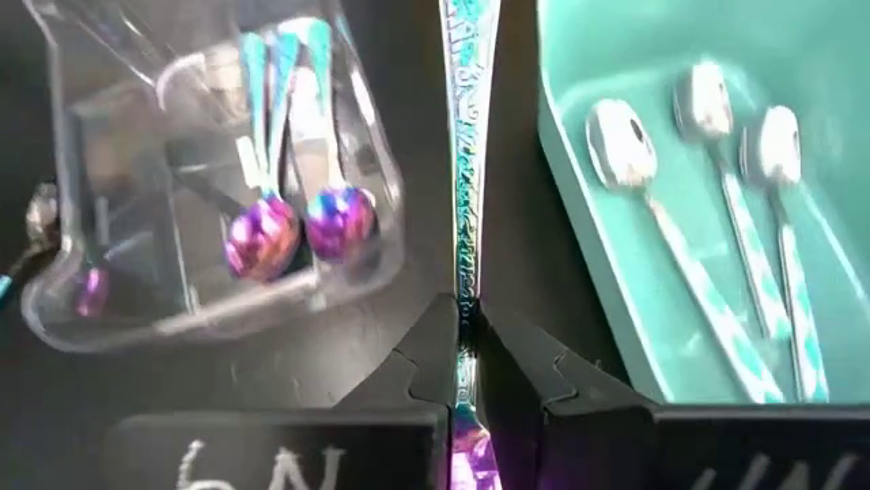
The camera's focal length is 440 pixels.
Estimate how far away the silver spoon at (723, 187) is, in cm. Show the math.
Actual size ≈ 16.5 cm
Edge pixels: (692, 69), (758, 317)
Size in pixels = √((758 - 692)² + (317 - 69)²) = 257 px
Distance = focal length × actual size / size in pixels = 440 × 16.5 / 257 = 28.2 cm
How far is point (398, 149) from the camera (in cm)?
31.0
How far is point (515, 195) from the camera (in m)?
0.299
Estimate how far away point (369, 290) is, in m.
0.283
